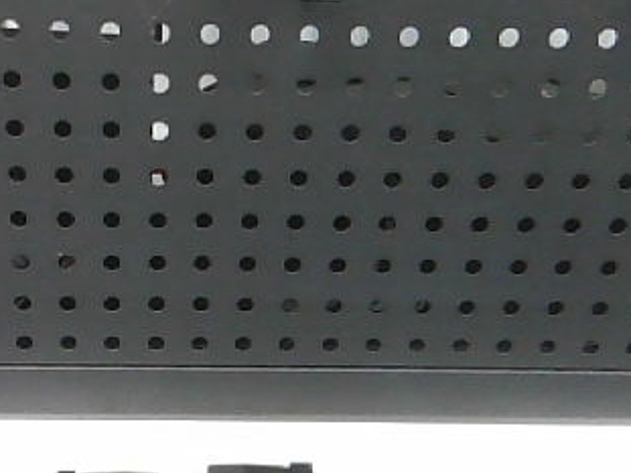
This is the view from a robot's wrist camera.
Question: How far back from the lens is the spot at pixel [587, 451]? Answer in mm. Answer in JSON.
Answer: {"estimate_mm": 393}

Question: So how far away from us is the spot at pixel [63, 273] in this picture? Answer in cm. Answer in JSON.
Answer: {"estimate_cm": 34.5}

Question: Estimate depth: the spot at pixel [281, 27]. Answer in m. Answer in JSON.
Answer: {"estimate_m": 0.326}

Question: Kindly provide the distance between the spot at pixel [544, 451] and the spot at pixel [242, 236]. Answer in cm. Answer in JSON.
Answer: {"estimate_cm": 14.3}

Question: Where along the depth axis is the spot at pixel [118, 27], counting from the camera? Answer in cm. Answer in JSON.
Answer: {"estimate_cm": 31.8}

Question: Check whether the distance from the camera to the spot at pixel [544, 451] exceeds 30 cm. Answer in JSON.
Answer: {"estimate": true}

